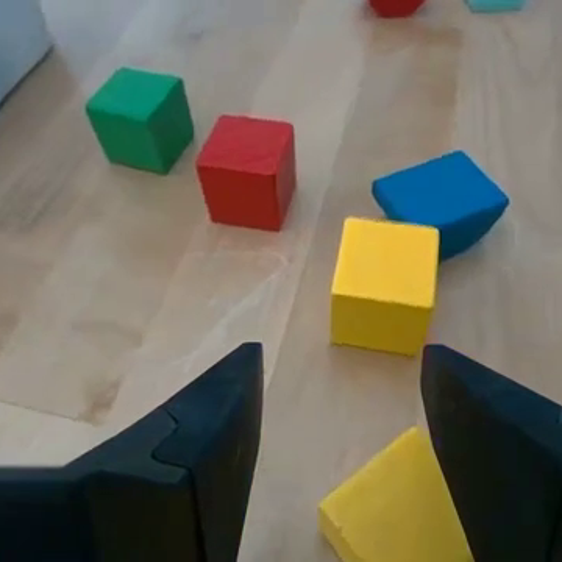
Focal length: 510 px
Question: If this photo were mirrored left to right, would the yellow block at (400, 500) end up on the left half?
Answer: Yes

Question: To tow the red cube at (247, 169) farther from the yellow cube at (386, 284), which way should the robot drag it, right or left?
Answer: Left

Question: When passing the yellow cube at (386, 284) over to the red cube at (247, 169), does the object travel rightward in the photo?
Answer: No

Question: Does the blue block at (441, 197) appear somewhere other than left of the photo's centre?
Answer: Yes

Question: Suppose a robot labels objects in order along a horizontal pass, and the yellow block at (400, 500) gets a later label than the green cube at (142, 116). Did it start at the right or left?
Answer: Left

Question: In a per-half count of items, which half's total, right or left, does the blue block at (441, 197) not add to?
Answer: Left

